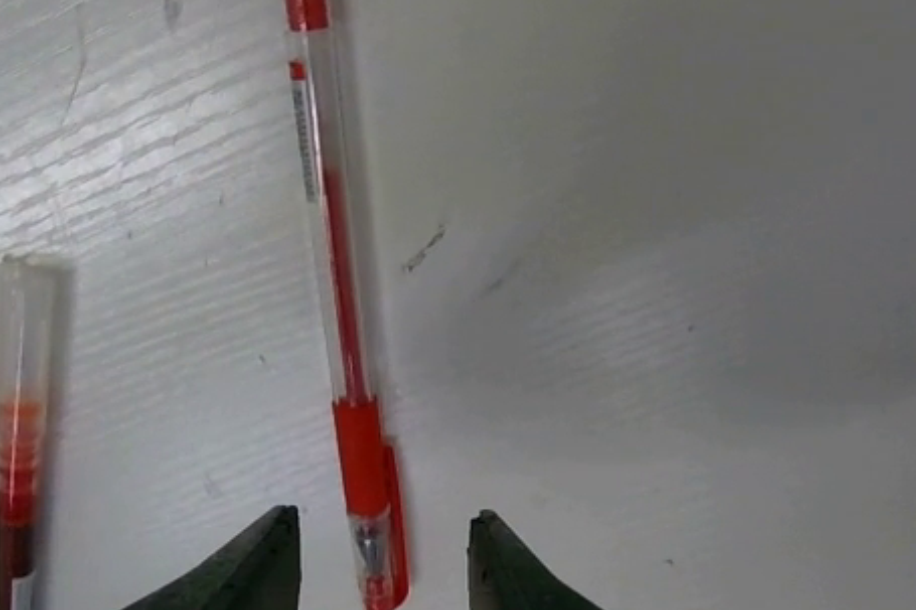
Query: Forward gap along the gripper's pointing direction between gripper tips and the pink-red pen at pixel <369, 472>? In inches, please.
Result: 1.2 in
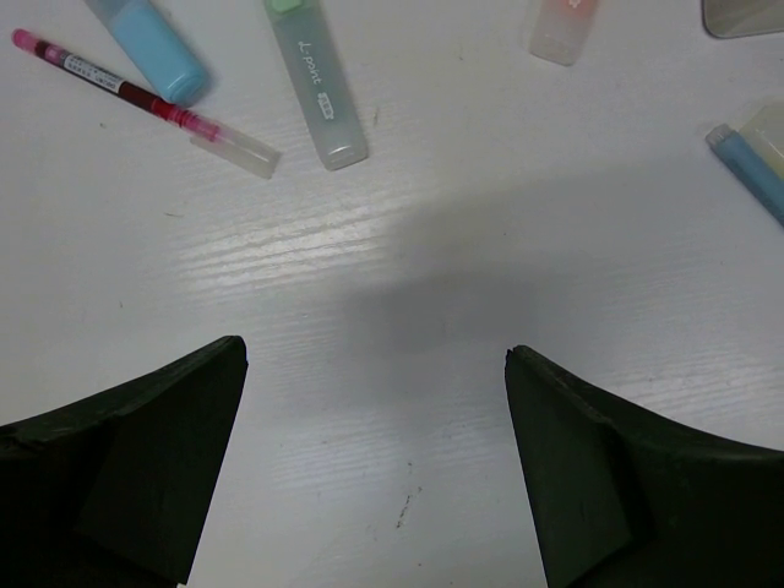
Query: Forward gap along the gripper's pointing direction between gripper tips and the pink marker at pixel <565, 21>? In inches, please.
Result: 6.7 in
